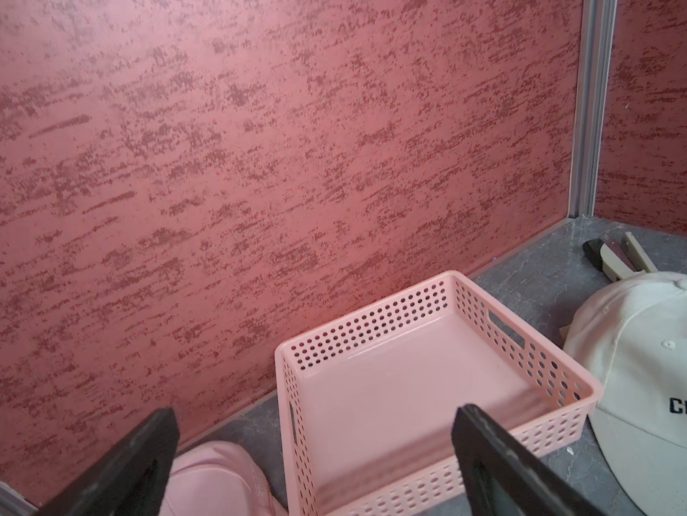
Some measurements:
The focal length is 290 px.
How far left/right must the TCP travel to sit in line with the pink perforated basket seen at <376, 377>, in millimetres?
The lateral move that lines the hand up with the pink perforated basket seen at <376, 377> is 101 mm right.
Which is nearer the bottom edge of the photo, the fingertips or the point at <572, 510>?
The point at <572, 510> is nearer the bottom of the photo than the fingertips.
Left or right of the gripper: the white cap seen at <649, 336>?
To line up with the white cap seen at <649, 336>, the gripper must shift right.
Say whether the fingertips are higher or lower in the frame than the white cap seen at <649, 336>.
In the frame, the fingertips appear lower than the white cap seen at <649, 336>.
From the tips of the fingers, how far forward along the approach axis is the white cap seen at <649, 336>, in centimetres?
The along-axis distance from the fingertips to the white cap seen at <649, 336> works out to 16.6 cm.
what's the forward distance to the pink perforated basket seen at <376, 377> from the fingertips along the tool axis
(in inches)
The gripper's remaining advance to be level with the pink perforated basket seen at <376, 377> is 10.9 in.
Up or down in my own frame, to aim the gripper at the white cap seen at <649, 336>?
For pointing at the white cap seen at <649, 336>, the required vertical shift in the tool frame is down.
